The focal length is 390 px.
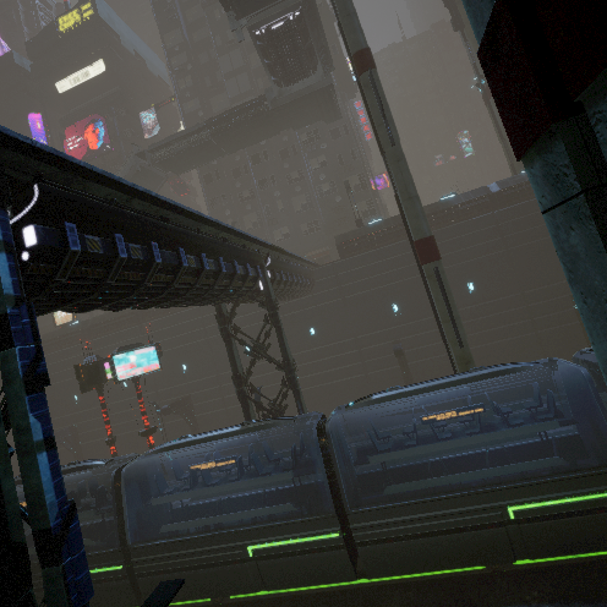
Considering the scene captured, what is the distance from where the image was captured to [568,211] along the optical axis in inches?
120

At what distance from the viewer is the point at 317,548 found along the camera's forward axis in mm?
13262

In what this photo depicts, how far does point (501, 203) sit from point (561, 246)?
28.6 meters

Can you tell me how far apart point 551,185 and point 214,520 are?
14899 mm

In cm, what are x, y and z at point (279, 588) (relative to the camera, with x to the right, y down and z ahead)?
(-84, 949, 1381)

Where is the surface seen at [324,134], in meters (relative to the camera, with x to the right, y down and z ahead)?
(2.27, -18.54, 41.61)

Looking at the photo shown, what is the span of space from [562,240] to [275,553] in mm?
13846

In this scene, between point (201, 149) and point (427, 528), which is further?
point (201, 149)

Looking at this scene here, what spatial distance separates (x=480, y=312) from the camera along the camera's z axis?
2859cm

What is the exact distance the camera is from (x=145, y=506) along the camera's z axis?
52.1 feet

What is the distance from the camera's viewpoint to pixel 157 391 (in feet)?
113

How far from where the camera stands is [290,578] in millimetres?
13629

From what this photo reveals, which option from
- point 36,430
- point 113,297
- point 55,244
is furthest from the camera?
point 113,297

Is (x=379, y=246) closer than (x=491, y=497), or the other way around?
(x=491, y=497)

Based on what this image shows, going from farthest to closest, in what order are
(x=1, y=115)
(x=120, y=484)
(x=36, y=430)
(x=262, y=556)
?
(x=1, y=115)
(x=120, y=484)
(x=262, y=556)
(x=36, y=430)

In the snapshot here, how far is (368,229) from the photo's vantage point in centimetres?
3080

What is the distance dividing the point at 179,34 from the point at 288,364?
150 ft

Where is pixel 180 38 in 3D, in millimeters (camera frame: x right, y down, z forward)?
(-14664, -31567, 43872)

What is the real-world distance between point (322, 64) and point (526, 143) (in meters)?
31.5

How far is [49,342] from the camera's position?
122ft

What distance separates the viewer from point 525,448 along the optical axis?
1428cm

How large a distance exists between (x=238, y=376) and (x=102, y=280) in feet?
36.7

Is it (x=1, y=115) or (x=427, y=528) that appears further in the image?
(x=1, y=115)
